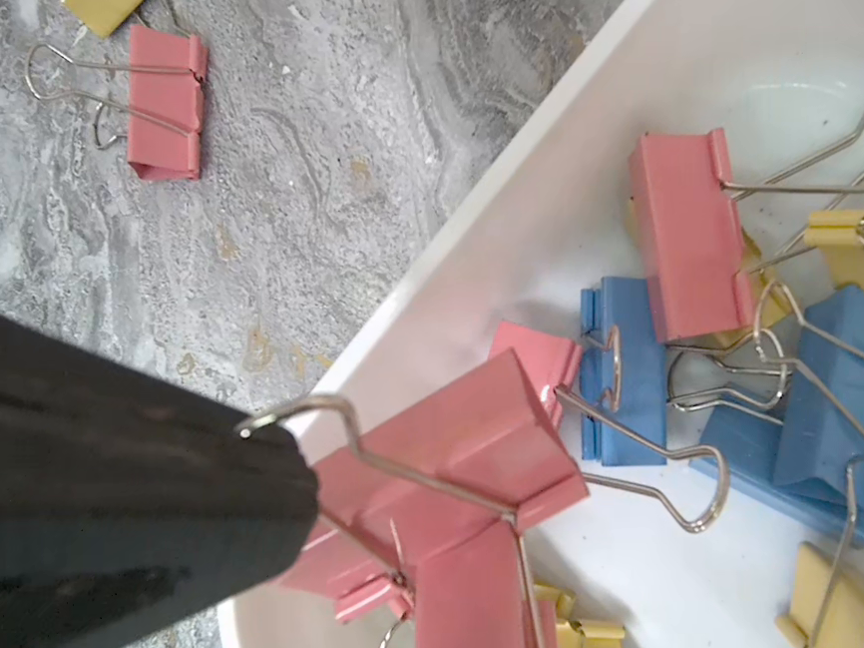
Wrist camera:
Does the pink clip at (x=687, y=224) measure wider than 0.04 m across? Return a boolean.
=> False
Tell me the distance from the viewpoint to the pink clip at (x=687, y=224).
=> Approximately 0.177 m.
